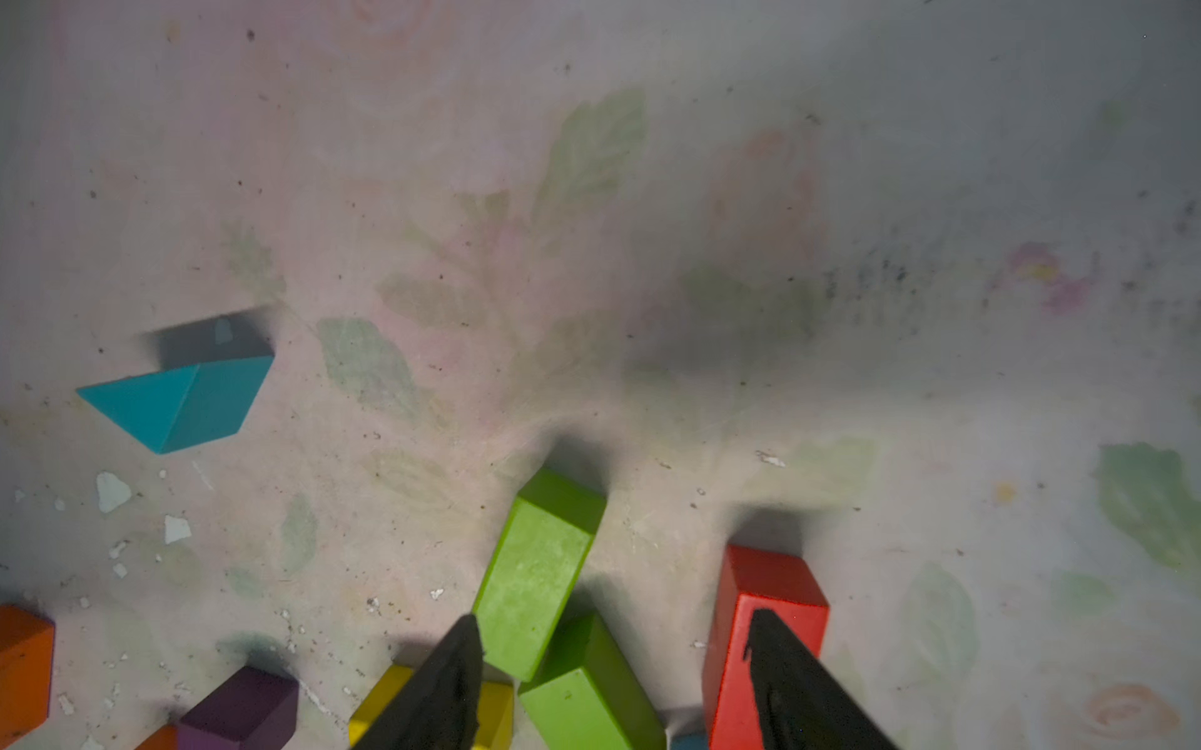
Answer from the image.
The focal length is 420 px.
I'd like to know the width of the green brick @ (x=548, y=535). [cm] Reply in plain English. Measured across, the green brick @ (x=548, y=535) comes to 2.9 centimeters.
